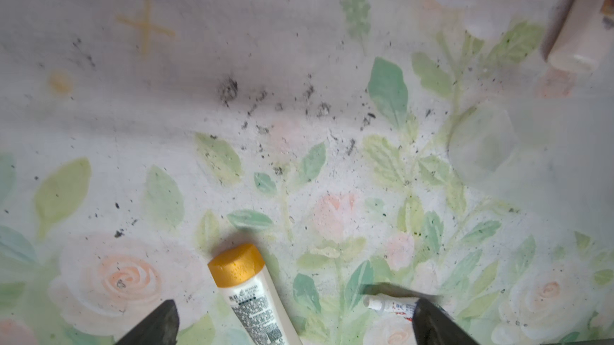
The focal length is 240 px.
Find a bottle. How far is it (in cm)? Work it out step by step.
Pixel: (238, 269)
Opposite edges: (240, 321), (281, 301)
Apparent size = √((281 - 240)² + (321 - 301)²) = 46 px
Actual size ≈ 3.5 cm
Distance = focal length × actual size / apparent size = 240 × 3.5 / 46 = 18.3 cm
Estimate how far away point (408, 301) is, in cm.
23.3
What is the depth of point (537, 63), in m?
0.205
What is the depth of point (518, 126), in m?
0.218
